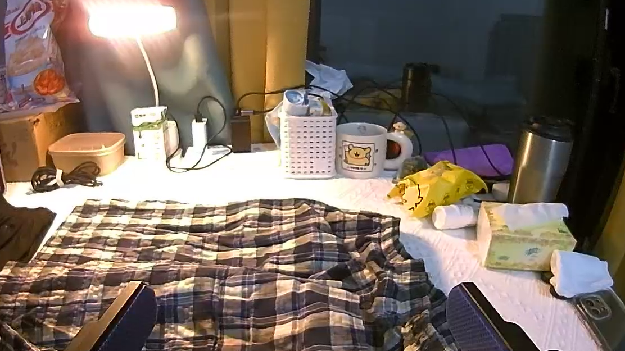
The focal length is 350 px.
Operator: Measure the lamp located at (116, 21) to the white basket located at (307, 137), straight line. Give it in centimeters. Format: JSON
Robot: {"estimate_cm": 39.2}
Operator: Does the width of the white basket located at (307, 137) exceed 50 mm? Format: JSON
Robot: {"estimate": true}
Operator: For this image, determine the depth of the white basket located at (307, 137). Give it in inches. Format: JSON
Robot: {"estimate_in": 23.1}
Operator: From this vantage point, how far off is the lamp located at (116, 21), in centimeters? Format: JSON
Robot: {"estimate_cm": 47.1}
